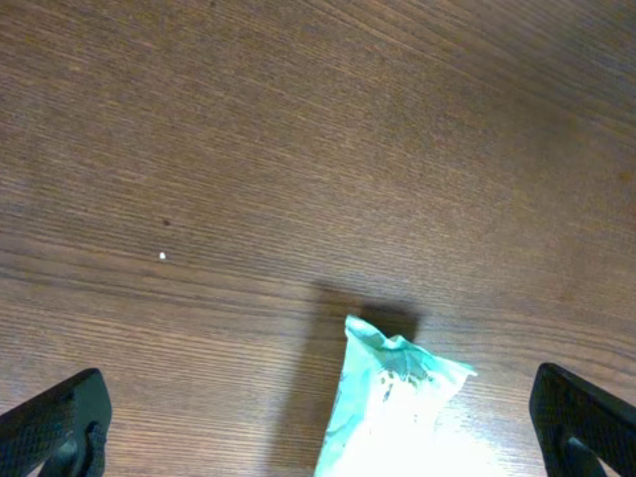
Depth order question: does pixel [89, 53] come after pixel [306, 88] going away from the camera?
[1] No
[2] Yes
1
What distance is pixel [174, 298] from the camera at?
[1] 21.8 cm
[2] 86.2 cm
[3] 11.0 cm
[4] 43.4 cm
1
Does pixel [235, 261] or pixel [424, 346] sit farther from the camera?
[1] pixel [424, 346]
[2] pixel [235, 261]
1
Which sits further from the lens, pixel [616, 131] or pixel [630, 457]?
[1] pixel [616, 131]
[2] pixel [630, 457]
1
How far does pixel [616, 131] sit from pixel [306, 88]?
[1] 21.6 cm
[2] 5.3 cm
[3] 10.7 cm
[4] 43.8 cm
1
